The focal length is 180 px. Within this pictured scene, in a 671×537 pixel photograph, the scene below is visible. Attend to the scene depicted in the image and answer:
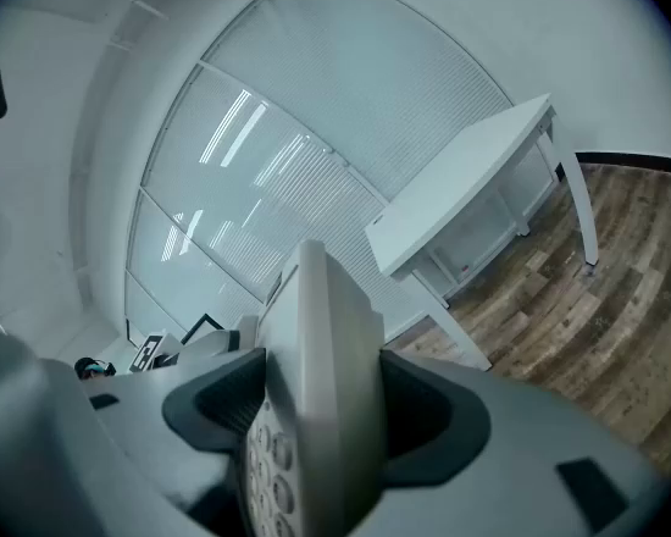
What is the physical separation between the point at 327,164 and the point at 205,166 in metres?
0.819

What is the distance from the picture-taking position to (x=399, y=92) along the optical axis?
28.73 inches

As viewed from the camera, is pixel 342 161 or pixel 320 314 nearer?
pixel 320 314

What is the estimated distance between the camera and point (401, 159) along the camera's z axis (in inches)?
34.87

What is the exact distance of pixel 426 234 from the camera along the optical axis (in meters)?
0.440

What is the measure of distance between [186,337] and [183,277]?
1.697 ft

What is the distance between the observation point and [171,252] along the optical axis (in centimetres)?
121.2

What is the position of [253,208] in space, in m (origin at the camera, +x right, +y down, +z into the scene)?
(-0.511, -0.375, 1.040)

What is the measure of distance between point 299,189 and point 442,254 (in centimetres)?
94.8

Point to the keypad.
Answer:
[273, 480]

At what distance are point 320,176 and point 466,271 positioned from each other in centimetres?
111.1

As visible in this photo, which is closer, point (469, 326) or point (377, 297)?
point (469, 326)

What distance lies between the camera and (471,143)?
1.827 feet

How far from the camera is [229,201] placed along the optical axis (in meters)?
1.029

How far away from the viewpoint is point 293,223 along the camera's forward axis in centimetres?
107.2

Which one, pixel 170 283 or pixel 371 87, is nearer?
pixel 371 87

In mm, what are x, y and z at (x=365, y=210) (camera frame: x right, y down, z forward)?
(174, -328, 1017)

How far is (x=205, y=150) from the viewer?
89.4 cm
